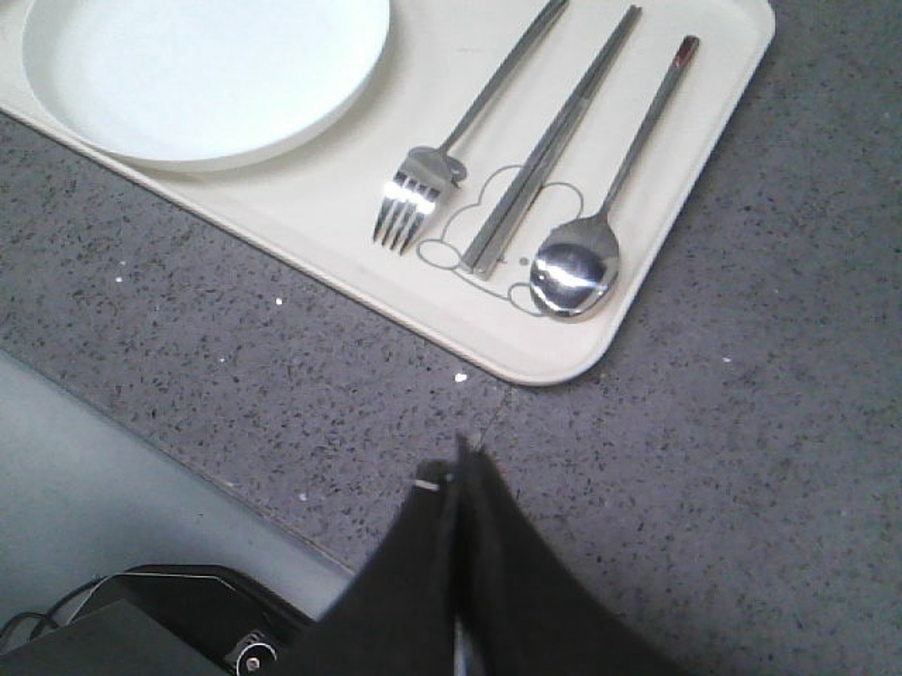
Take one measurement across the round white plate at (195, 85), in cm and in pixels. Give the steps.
Actual size ≈ 16.3 cm
Edges: (31, 85), (362, 85)
Size in pixels = 362 - 31 = 331 px
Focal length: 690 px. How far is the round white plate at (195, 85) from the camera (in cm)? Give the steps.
Depth = focal length · actual size / size in pixels = 690 · 16.3 / 331 = 34.0 cm
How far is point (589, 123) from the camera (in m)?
0.352
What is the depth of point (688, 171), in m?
0.334
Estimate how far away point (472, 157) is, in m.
0.344
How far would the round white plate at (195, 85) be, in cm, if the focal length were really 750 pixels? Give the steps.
Depth = focal length · actual size / size in pixels = 750 · 16.3 / 331 = 36.9 cm
